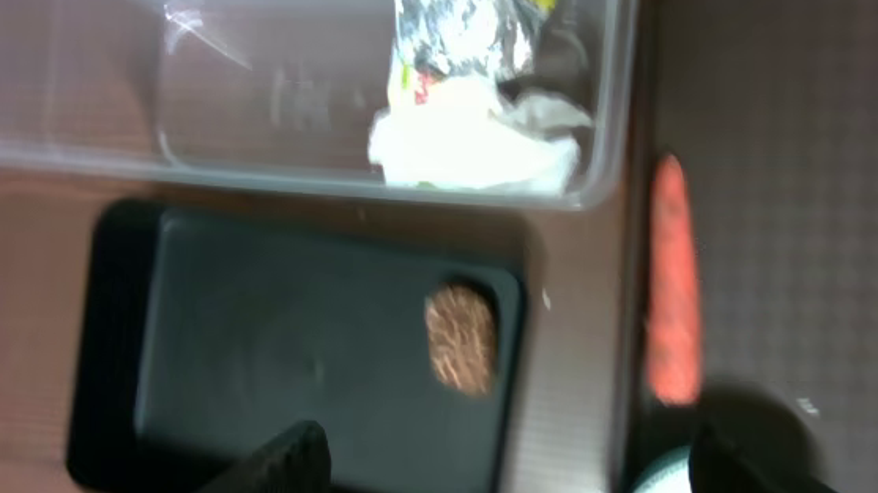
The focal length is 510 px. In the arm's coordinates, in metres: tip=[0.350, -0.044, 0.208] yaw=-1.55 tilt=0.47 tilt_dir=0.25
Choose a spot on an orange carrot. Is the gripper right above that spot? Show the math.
Orange carrot: at (673, 312)
Going straight down, the gripper lands at: (546, 321)
Gap right in the picture ≈ 0.069 m
Gap up in the picture ≈ 0.010 m
Picture right, in the arm's axes = (cos(yaw), sin(yaw)) = (cos(-1.55), sin(-1.55)) = (0.021, -1.000)
Picture up, in the arm's axes = (-sin(yaw), cos(yaw)) = (1.000, 0.021)
Move = gap right * picture right + gap up * picture up = 0.069 * (0.021, -1.000) + 0.010 * (1.000, 0.021) = (0.011, -0.069) m
Target = tip + move = (0.350, -0.044) + (0.011, -0.069) = (0.361, -0.113) m
Length of the move = sqrt(0.011^2 + (-0.069)^2) = 0.070 m
Lined up (within 0.02 m)? 0.070 >= 0.02, so no
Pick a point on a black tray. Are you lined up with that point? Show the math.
Black tray: at (254, 318)
Going straight down, the gripper lands at: (546, 321)
Gap right in the picture ≈ -0.191 m
Gap up in the picture ≈ -0.003 m
Picture right, in the arm's axes = (cos(yaw), sin(yaw)) = (cos(-1.55), sin(-1.55)) = (0.021, -1.000)
Picture up, in the arm's axes = (-sin(yaw), cos(yaw)) = (1.000, 0.021)
Move = gap right * picture right + gap up * picture up = -0.191 * (0.021, -1.000) + (-0.003) * (1.000, 0.021) = (-0.007, 0.191) m
Target = tip + move = (0.350, -0.044) + (-0.007, 0.191) = (0.343, 0.147) m
Length of the move = sqrt((-0.007)^2 + 0.191^2) = 0.191 m
Lined up (within 0.02 m)? 0.191 >= 0.02, so no
